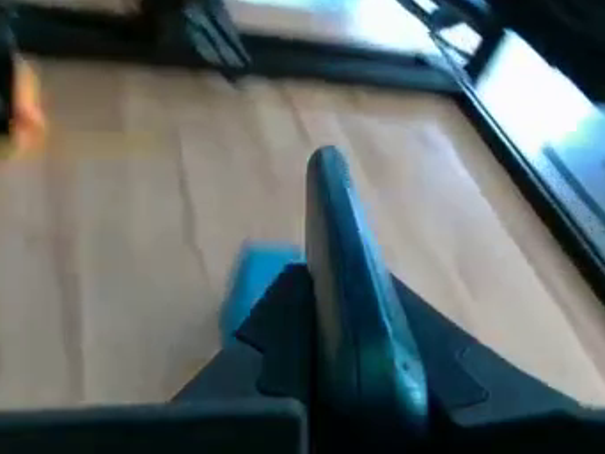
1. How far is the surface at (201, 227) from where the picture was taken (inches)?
17.6 in
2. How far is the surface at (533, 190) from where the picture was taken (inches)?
24.2 in
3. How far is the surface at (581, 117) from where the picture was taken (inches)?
109.6 in
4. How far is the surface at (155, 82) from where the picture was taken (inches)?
21.9 in
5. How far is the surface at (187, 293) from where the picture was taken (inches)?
15.8 in
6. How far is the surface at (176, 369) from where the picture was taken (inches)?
14.2 in
